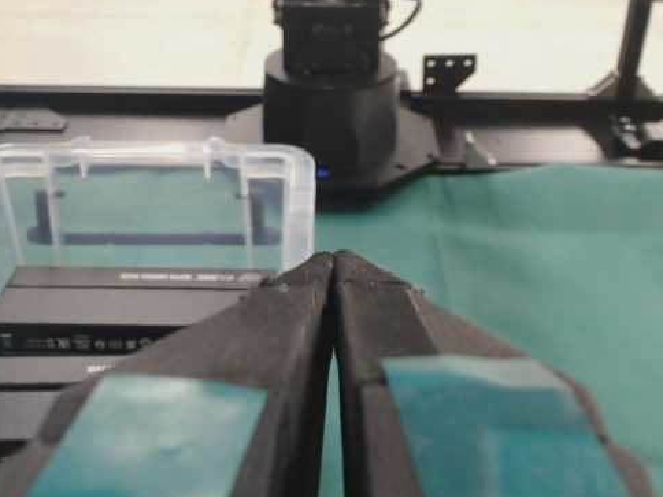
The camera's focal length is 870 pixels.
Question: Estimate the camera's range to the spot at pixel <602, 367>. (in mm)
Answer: 116

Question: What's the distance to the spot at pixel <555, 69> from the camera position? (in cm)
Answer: 260.5

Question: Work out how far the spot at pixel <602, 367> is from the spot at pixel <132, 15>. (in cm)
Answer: 310.0

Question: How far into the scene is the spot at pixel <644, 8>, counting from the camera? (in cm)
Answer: 80.8

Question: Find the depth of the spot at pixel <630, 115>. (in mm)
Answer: 902

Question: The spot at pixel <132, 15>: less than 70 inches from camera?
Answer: No.

